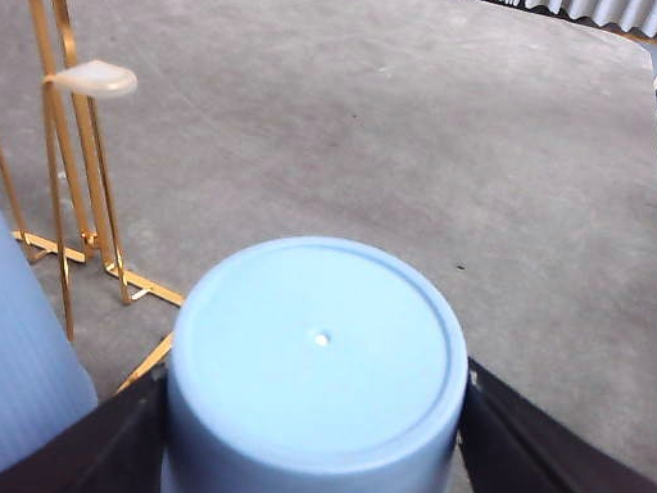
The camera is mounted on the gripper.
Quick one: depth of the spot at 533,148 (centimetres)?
48.5 cm.
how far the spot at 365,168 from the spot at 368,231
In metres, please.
0.073 m.
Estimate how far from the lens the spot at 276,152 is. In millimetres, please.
433 mm.
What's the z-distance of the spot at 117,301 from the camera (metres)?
0.307 m.
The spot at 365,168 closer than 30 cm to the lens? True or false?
False.
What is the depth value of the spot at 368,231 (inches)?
14.8 in.
